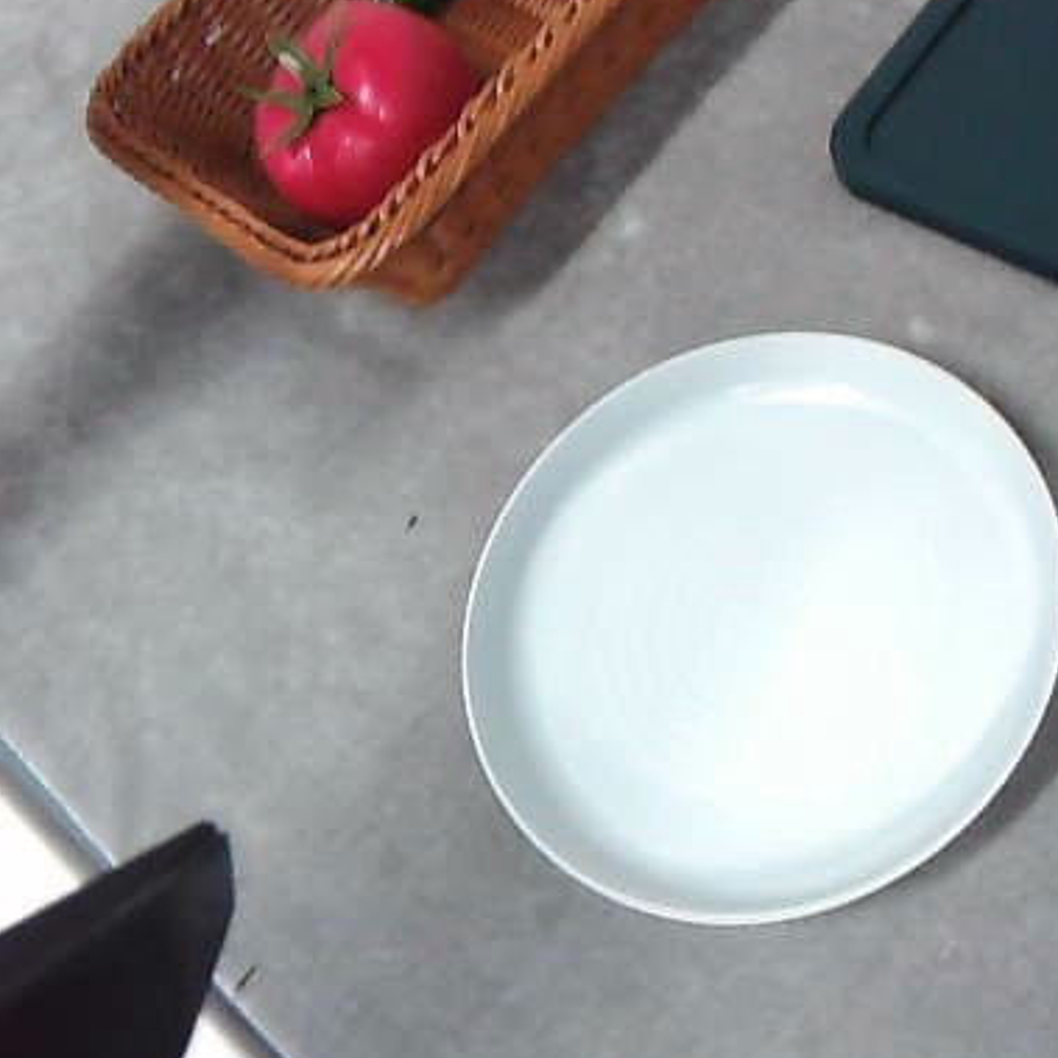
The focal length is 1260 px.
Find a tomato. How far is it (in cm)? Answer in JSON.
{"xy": [375, 79], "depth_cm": 45.2}
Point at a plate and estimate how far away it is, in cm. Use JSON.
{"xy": [766, 615], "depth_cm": 38.4}
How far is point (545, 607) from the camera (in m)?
0.408
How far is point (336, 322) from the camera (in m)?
0.500
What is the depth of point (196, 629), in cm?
45.7
